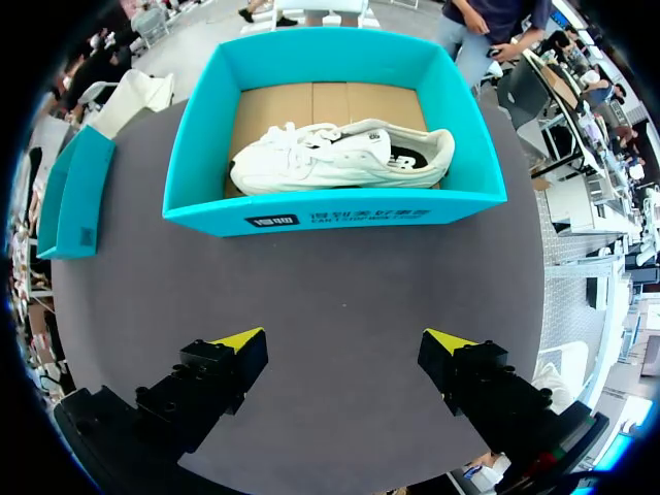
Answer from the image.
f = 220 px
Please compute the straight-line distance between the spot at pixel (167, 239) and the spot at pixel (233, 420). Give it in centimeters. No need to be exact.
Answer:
34 cm
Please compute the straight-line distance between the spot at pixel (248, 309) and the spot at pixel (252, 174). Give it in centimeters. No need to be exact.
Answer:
19 cm
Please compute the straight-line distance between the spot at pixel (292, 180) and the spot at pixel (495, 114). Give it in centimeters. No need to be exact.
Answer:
55 cm
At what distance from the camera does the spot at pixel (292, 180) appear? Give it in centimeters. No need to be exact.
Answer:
24 cm
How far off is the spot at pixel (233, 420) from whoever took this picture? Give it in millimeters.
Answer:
270 mm
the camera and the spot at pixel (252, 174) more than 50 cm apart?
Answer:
No
